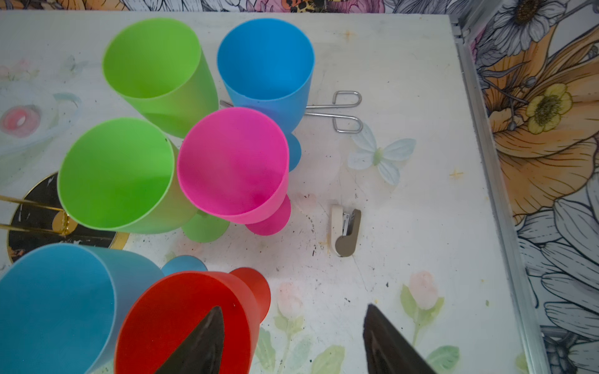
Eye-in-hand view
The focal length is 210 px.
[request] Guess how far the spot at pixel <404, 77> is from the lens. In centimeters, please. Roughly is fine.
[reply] approx. 38 centimeters
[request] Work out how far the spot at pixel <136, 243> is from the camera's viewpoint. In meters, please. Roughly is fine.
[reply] approx. 0.30 meters
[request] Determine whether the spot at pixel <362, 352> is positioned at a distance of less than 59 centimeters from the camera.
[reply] yes
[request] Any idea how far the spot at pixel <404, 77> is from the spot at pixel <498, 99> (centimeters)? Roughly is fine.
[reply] approx. 19 centimeters
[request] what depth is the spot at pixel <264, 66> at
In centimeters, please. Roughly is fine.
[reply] approx. 23 centimeters
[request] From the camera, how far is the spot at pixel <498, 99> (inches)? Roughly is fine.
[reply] approx. 15 inches
